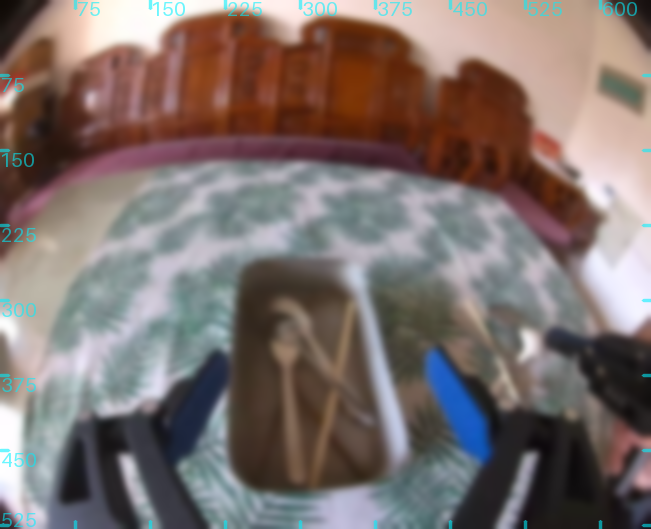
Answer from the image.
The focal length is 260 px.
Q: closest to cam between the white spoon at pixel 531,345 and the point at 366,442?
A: point at 366,442
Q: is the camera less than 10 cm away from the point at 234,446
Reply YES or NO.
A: NO.
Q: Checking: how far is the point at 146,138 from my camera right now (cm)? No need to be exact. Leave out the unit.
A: 99
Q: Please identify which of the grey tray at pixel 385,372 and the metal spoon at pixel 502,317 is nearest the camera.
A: grey tray
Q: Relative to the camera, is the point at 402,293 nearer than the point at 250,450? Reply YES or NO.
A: NO.
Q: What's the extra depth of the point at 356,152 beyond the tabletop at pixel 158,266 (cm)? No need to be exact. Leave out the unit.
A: 70
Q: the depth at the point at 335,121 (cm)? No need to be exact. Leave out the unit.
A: 109
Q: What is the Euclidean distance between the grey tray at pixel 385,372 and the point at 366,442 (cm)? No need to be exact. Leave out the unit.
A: 7
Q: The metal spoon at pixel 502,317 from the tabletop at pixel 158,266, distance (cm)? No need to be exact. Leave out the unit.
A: 48
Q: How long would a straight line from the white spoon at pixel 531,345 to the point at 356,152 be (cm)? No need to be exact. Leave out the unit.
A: 94
